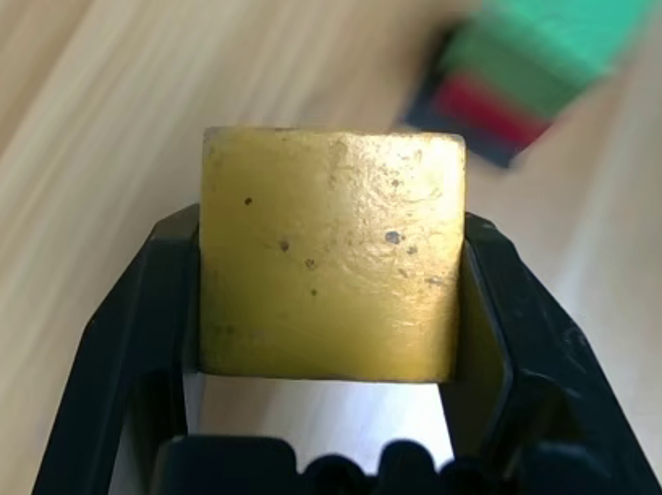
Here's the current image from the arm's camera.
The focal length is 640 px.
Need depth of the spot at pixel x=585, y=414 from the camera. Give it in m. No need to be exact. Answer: 0.08 m.
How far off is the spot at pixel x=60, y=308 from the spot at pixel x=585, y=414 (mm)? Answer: 199 mm.
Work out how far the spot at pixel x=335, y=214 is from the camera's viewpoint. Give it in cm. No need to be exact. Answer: 10 cm.
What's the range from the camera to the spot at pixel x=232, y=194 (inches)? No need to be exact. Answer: 4 in.
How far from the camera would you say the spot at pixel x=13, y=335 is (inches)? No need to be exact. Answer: 9 in.
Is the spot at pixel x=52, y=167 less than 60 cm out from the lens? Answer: Yes.
